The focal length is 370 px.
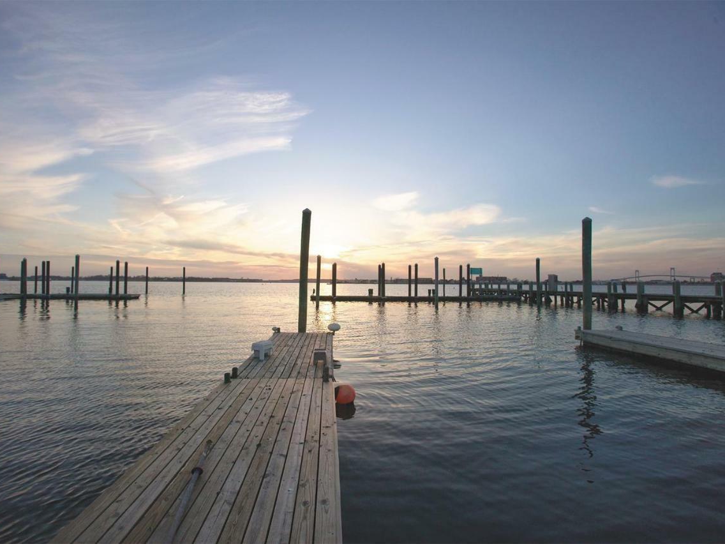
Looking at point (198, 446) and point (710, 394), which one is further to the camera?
point (710, 394)

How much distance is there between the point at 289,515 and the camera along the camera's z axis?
12.1 feet

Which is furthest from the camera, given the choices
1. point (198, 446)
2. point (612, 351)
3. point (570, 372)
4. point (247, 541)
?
point (612, 351)

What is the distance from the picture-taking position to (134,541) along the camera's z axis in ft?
10.5

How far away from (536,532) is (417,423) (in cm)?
368

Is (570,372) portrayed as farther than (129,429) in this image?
Yes

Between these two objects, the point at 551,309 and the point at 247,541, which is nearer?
the point at 247,541

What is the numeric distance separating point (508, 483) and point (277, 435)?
3796mm

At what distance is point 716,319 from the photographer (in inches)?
1282

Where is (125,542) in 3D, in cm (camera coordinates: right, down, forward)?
(-209, 238, 319)

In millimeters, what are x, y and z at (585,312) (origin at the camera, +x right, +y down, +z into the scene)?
(11025, 2040, 18840)

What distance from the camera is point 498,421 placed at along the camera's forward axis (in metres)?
8.68

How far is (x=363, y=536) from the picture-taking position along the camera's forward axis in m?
4.75

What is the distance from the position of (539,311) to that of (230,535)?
4088cm

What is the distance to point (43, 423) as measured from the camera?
830 centimetres

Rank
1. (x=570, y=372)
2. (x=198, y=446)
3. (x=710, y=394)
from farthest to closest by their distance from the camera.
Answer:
(x=570, y=372), (x=710, y=394), (x=198, y=446)

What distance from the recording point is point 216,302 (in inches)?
2176

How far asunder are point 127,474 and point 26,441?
527cm

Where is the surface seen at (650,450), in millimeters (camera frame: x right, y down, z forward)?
(5579, 3482, 7432)

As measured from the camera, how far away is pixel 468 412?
923 centimetres

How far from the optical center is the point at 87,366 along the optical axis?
1368 cm

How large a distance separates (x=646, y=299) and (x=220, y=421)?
4542cm

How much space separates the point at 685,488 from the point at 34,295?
63495 millimetres
